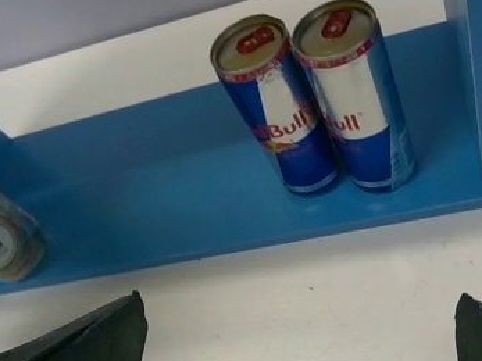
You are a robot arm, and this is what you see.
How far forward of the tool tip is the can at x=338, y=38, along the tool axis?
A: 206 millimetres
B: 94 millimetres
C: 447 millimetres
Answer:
A
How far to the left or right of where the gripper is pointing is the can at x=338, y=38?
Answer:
right by 15 millimetres
